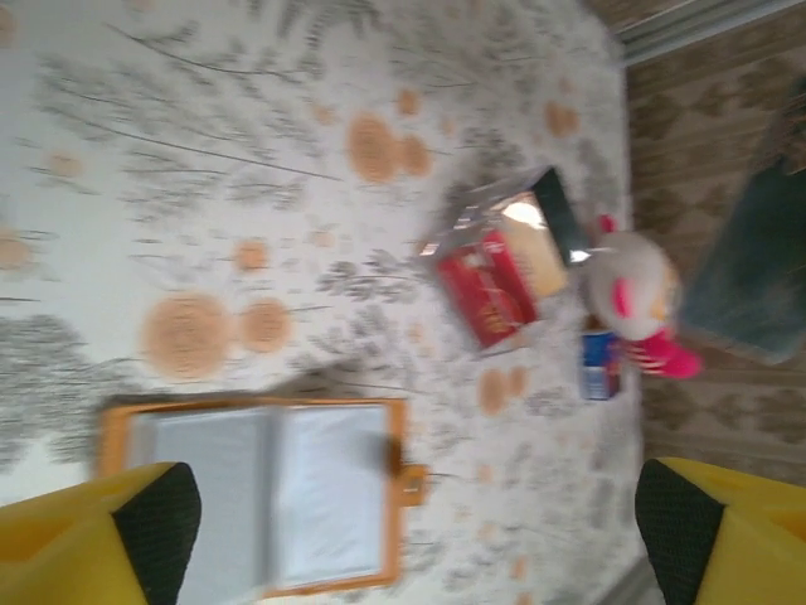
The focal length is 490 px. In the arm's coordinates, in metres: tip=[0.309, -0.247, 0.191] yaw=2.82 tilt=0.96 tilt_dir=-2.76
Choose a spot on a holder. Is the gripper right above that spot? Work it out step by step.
Holder: pixel (486, 291)
Where the gripper would land: (123, 416)
Offset right in the image ≈ 0.239 m
Offset up in the image ≈ 0.072 m
Image right, in the arm's axes = (cos(yaw), sin(yaw)) = (cos(2.82), sin(2.82)) = (-0.949, 0.316)
Image up, in the arm's axes = (-sin(yaw), cos(yaw)) = (-0.316, -0.949)
Move = offset right × image right + offset up × image up = 0.239 × (-0.949, 0.316) + 0.072 × (-0.316, -0.949) = (-0.250, 0.007) m
Goal = tip + move = (0.309, -0.247) + (-0.250, 0.007) = (0.059, -0.240) m
Distance to move = √((-0.250)² + 0.007²) = 0.250 m
Lined up (within 0.02 m)? 0.250 ≥ 0.02, so no
